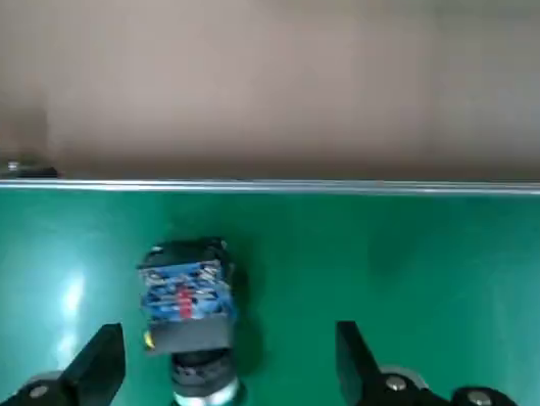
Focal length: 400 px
[request] Based on this photo, what's the distance between the surface at (433, 396) and the green conveyor located at (436, 260)?
[reply] Roughly 9.8 centimetres.
[request] For the surface at (433, 396) and the green conveyor located at (436, 260), whose distance to the camera is larger?
[reply] The green conveyor located at (436, 260).
[request] the surface at (338, 19) vs the surface at (143, 185), which is further away
[reply] The surface at (338, 19).
